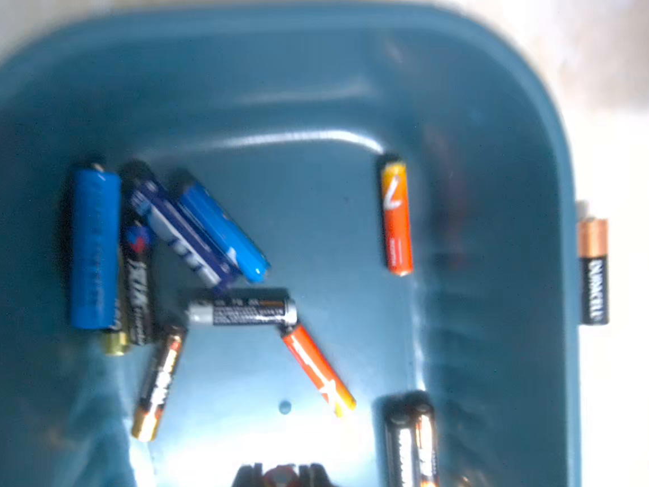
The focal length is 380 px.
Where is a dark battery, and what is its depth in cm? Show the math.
Pixel: (159, 377)
Endpoints: (140, 441), (174, 326)
Size in pixels = √((174 - 140)² + (441 - 326)²) = 120 px
Real size ≈ 4.4 cm
Distance from the camera = focal length × real size / size in pixels = 380 × 4.4 / 120 = 13.9 cm
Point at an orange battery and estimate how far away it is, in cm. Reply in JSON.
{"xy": [392, 180], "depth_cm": 15.7}
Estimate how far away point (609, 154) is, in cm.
18.8
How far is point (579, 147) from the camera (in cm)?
18.4
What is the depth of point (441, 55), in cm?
10.6
